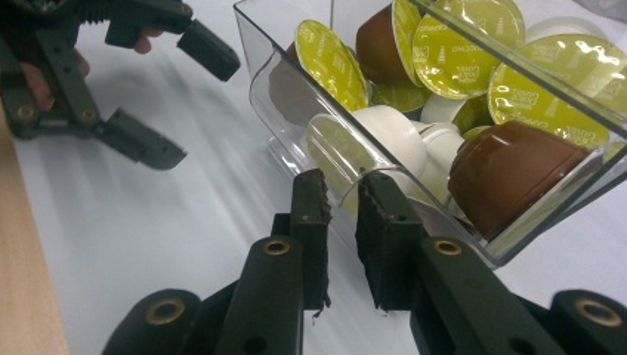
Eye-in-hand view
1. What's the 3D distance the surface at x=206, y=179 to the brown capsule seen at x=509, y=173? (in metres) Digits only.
0.176
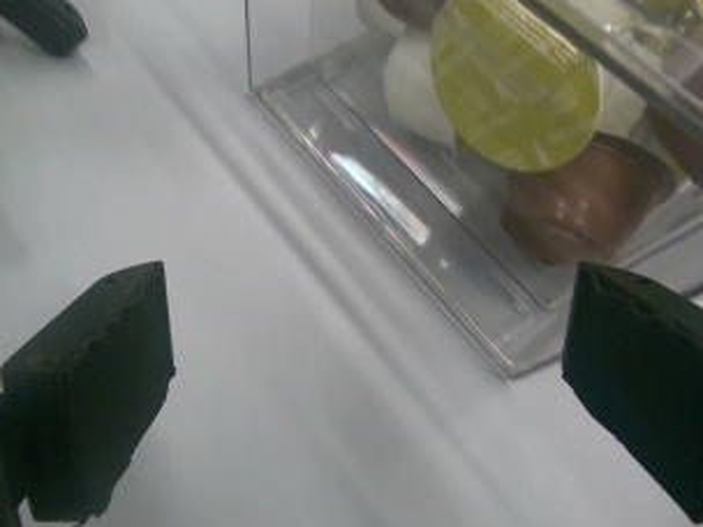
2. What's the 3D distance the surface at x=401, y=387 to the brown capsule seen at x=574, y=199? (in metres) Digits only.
0.080
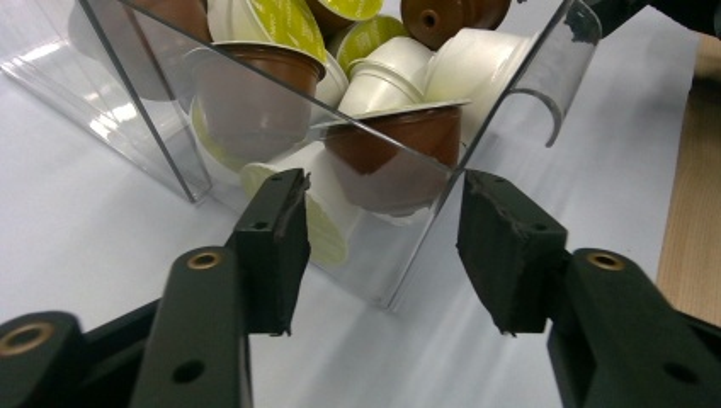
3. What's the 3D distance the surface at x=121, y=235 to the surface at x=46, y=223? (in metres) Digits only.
0.039
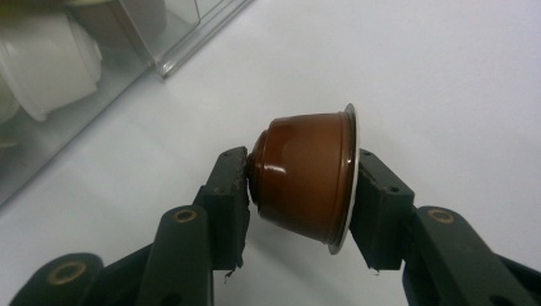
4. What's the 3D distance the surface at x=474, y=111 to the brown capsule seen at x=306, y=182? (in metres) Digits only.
0.144
